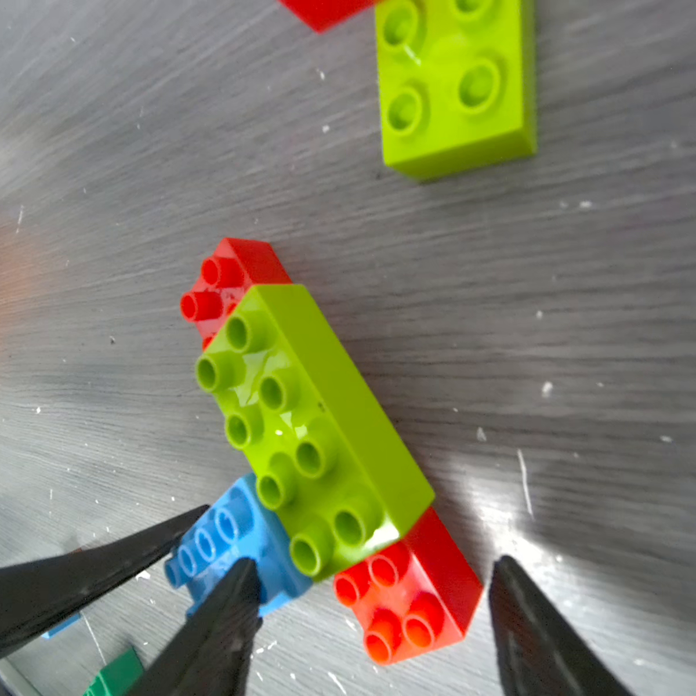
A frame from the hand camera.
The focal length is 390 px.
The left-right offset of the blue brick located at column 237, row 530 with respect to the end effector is 0.038 metres left.
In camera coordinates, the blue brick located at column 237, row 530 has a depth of 0.102 metres.
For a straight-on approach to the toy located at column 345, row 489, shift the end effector 0.009 metres left and 0.018 metres up.
